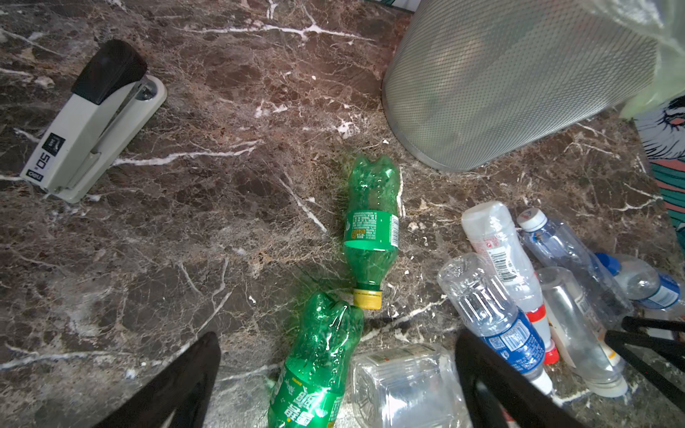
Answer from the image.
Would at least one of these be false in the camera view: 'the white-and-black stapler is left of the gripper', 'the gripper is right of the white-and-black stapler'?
no

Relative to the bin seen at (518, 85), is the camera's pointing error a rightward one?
no

